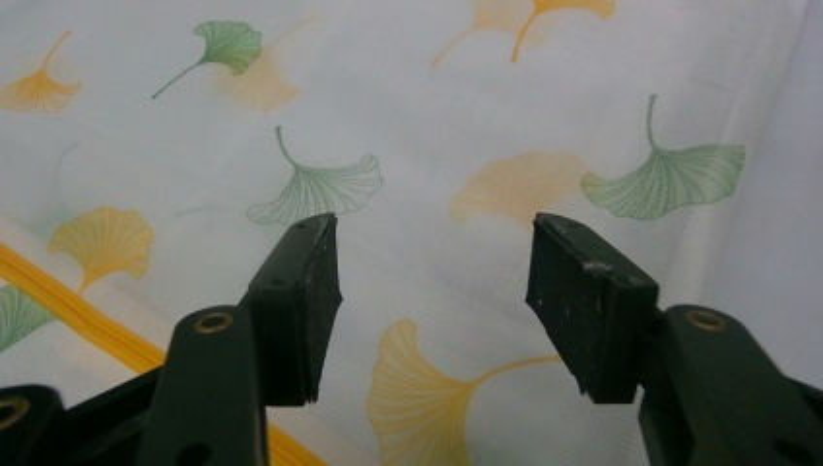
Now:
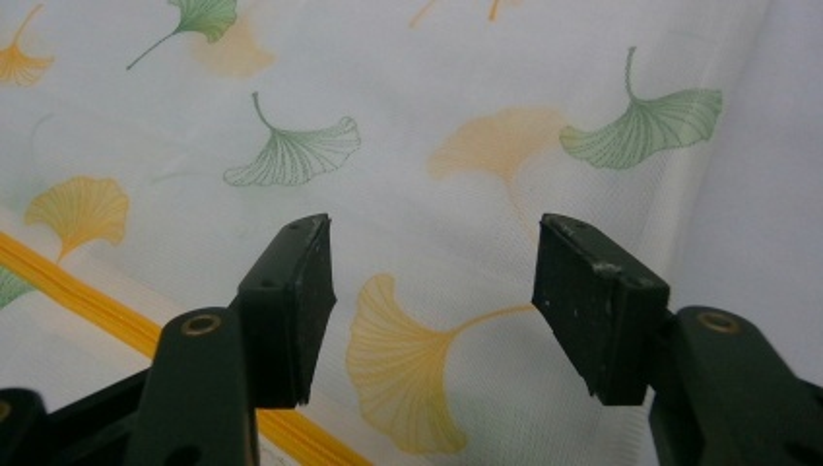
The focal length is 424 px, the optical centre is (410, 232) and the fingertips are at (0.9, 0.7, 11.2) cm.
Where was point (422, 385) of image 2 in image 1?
[443, 435]
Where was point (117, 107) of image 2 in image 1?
[142, 137]
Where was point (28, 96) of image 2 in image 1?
[55, 123]
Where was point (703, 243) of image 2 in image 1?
[727, 302]
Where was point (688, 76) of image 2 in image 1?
[710, 129]
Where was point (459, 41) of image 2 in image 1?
[480, 82]
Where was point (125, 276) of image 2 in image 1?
[147, 311]
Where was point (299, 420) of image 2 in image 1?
[315, 461]
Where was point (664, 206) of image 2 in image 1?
[687, 262]
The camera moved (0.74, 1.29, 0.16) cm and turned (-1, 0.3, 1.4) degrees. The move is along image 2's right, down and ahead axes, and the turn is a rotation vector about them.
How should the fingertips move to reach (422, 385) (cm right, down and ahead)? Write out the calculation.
In image 1: (443, 435)
Lens distortion: small
With the camera's turn undone = (443, 435) rotated by (1, -0.3, -1.4) degrees = (445, 425)
Parallax in y = 425 − 385 = 40 px
Pixels from centre = 425 − 232 = 193 px
Depth = (focal length × move down − pixels from centre × move ahead) / parallax = (424 × 1.29 − 193 × 0.16) / 40 = (546.96 − 30.88) / 40 = 516.08 / 40 = 12.9 cm
Right of the camera = (x − centre x) × depth / focal length = (422 − 410) × 12.9 / 424 = 0.4 cm
Down from the camera = (y − centre y) × depth / focal length = (385 − 232) × 12.9 / 424 = 4.7 cm
Offset = (right, down, depth) − fingertips = (0.4, 4.7, 12.9) − (0.9, 0.7, 11.2) = (-0.5, 4.0, 1.7) cm
Would closing now pinch that exact spot? no
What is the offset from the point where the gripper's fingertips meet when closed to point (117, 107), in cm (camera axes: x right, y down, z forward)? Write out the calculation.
In image 1: (142, 137)
Lens distortion: small
With the camera's turn undone = (142, 137) rotated by (1, -0.3, -1.4) degrees = (135, 136)
Parallax in y = 136 − 107 = 29 px
Pixels from centre = 136 − 232 = -96 px
Depth = (focal length × move down − pixels from centre × move ahead) / parallax = (424 × 1.29 − (-96) × 0.16) / 29 = (546.96 − (-15.36)) / 29 = 562.32 / 29 = 19.4 cm
Right of the camera ≈ -13.6 cm
Down from the camera ≈ -5.8 cm
Offset = (right, down, depth) − fingertips = (-13.6, -5.8, 19.4) − (0.9, 0.7, 11.2) = (-14.5, -6.5, 8.2) cm
Would closing now pinch that exact spot? no
